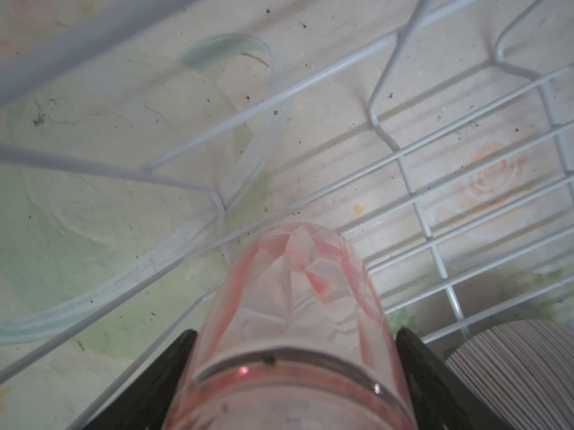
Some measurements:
the spot at pixel (306, 67) camera distance (centimetres) = 14.6
the spot at pixel (57, 39) camera depth (centimetres) = 15.3
farther from lens, the spot at pixel (343, 111) or the spot at pixel (75, 257) = spot at pixel (75, 257)
the spot at pixel (419, 127) z-depth (centimetres) = 14.7
the spot at pixel (189, 305) z-depth (centimetres) = 17.4
